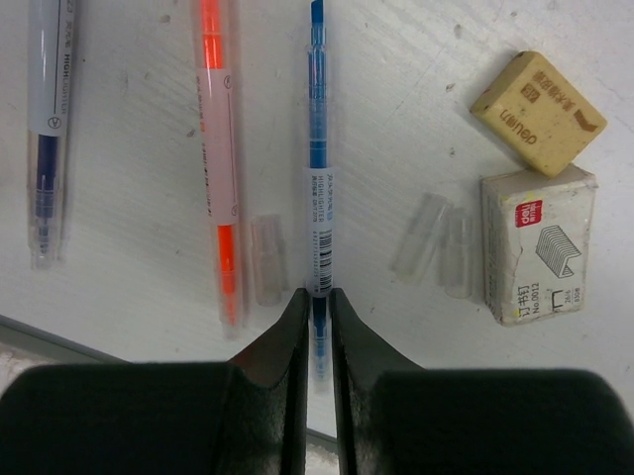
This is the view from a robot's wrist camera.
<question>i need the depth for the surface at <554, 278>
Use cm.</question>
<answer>In camera coordinates, the surface at <554, 278> has a depth of 13.4 centimeters.</answer>
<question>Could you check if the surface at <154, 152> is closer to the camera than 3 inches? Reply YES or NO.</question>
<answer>NO</answer>
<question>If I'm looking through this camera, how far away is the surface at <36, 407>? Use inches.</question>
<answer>Measured from the camera, the surface at <36, 407> is 1.2 inches away.</answer>
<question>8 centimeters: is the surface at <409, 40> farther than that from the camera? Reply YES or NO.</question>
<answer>YES</answer>
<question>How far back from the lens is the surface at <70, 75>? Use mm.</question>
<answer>The z-distance from the camera to the surface at <70, 75> is 114 millimeters.</answer>
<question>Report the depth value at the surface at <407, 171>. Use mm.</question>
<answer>The estimated depth of the surface at <407, 171> from the camera is 130 millimeters.</answer>
